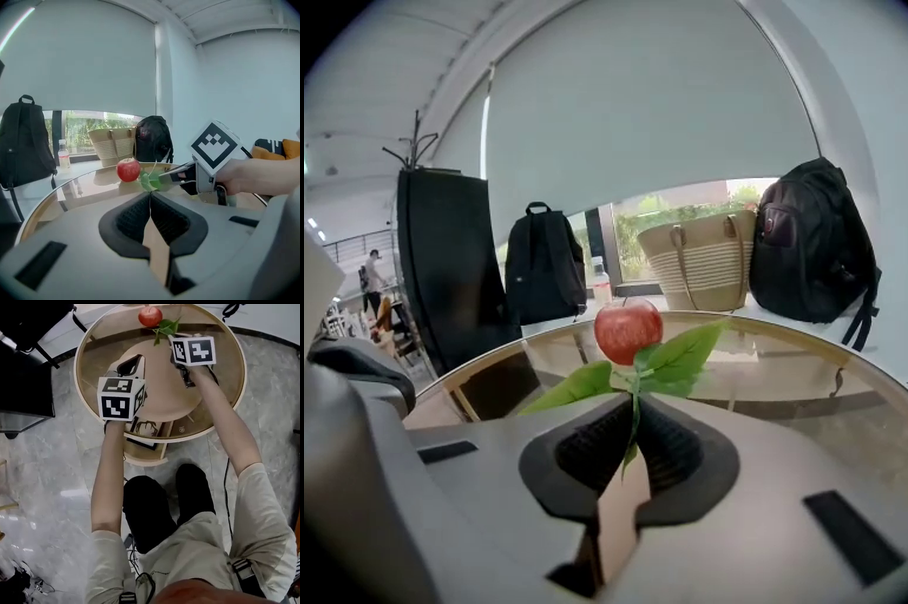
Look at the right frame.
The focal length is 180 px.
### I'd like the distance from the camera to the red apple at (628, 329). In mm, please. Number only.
185

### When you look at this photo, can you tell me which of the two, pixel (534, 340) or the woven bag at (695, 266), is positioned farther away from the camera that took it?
woven bag at (695, 266)

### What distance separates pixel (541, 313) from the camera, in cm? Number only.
70.0

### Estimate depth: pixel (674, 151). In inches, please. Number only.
19.9

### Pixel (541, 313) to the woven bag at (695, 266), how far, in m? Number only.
0.579

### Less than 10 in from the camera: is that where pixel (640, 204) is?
No.

